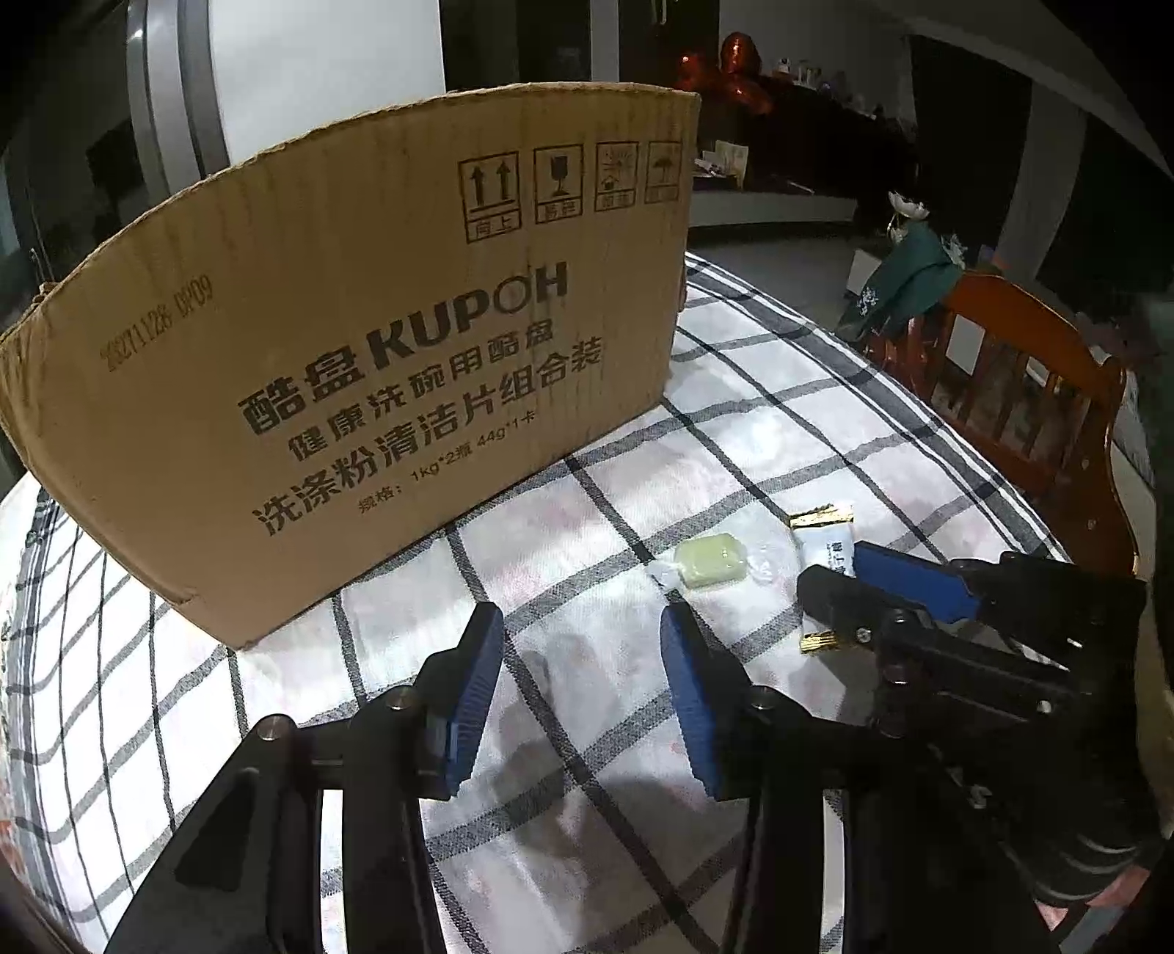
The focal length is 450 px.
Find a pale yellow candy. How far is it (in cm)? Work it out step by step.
Position in the image: (706, 561)
Endpoints: (706, 536), (716, 583)
Apparent size = √((716 - 706)² + (583 - 536)²) = 48 px
True size ≈ 1.8 cm
Depth = focal length · true size / apparent size = 450 · 1.8 / 48 = 16.9 cm
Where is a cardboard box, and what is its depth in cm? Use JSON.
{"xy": [389, 316], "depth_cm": 10.2}
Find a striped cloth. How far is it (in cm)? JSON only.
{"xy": [580, 836], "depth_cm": 10.8}
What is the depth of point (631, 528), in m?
0.177
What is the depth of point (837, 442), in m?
0.206
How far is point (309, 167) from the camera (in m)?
0.062
